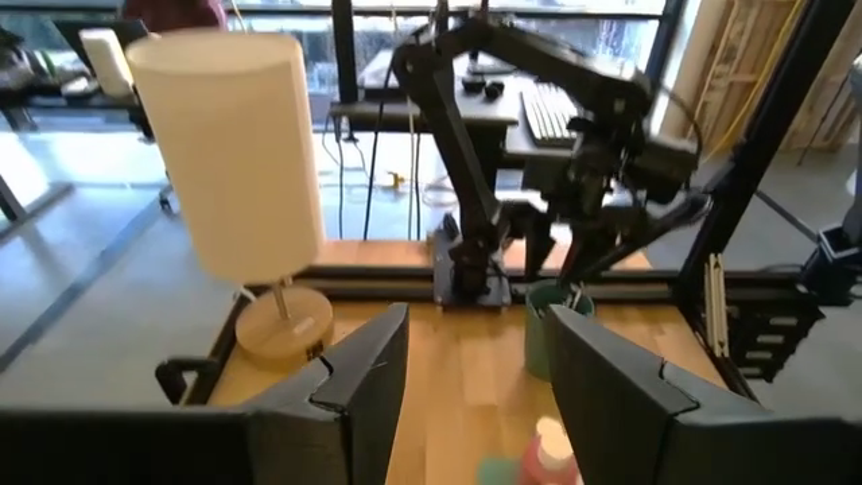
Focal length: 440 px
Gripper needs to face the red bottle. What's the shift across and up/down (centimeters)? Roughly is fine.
8 centimetres right, then 23 centimetres down.
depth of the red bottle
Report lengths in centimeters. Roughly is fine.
Roughly 35 centimetres.
